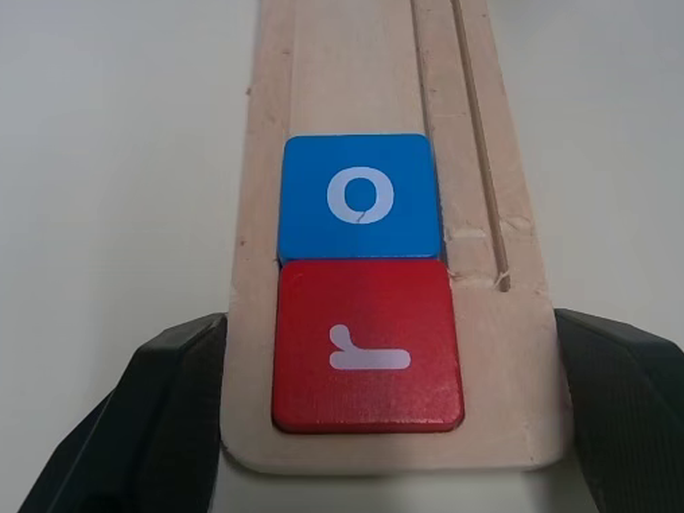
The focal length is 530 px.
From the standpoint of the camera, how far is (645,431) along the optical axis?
6.9cm

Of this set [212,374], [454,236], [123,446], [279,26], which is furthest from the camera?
[279,26]

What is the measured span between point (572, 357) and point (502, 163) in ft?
0.157

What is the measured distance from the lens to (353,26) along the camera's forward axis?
0.149 m

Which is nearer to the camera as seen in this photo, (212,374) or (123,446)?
(123,446)

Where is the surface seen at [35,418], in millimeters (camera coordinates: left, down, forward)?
(57, 30, 99)

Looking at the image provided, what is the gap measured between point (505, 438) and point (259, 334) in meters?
0.047

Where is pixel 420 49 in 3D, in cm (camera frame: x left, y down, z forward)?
(-2.1, -5.5, 14.2)

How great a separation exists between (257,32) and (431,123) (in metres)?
0.058

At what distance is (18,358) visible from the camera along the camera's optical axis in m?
0.106

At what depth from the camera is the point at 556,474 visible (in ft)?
0.293

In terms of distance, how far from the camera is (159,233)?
0.122 m

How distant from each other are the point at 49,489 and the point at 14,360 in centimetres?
5.5

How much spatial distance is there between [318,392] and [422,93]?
0.081m

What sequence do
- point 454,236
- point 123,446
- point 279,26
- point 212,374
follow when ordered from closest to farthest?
point 123,446
point 212,374
point 454,236
point 279,26

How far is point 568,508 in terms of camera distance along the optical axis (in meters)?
0.088

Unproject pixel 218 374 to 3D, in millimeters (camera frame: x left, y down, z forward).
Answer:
(21, 20, 92)

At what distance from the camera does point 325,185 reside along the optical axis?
0.364 ft

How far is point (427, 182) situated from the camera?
0.362 ft

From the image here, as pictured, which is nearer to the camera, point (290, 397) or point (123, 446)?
point (123, 446)

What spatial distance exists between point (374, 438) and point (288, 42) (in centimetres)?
10.6

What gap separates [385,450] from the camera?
0.089 meters

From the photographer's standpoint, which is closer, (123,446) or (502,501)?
(123,446)
